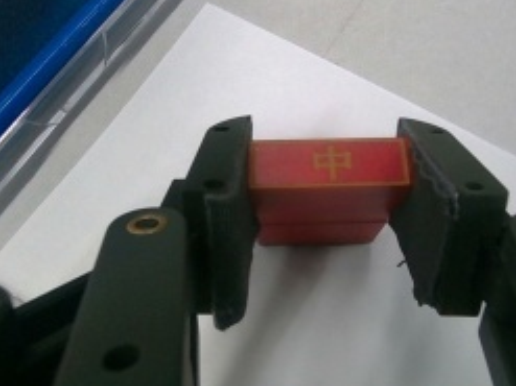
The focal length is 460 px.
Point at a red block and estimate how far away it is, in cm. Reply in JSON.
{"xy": [326, 184], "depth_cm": 7.9}
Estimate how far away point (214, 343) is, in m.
0.12
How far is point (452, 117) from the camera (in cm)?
14.4
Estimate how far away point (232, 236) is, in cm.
7.5
